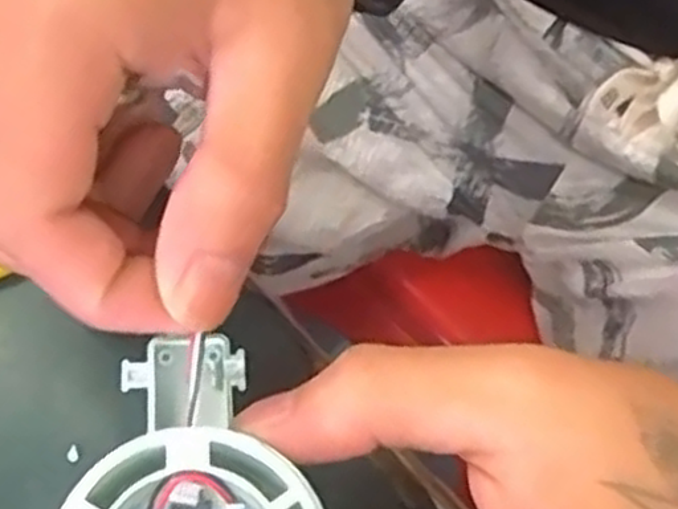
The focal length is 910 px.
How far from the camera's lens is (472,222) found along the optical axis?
482 millimetres

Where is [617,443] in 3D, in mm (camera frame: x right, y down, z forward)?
(55, 38, 184)

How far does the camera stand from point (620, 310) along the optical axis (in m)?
0.44

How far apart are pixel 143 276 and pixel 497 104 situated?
0.29 m

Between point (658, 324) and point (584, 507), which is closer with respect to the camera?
point (584, 507)

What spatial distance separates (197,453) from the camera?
18.8 cm

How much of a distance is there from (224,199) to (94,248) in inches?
1.16

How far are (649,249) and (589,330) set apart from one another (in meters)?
0.06

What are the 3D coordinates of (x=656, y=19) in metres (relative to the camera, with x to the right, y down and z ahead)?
(0.134, -0.099, 0.394)

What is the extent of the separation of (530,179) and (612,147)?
0.06 metres

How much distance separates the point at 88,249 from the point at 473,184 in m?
0.31

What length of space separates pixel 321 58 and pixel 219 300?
2.28 inches

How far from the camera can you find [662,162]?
397 mm

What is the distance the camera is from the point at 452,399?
0.19 metres

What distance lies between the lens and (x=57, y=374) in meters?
0.24

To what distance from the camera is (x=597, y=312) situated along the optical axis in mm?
457

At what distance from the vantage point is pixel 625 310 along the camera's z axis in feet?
1.44

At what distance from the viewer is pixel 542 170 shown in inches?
17.57

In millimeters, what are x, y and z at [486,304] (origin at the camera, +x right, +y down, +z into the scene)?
(83, 29, 522)
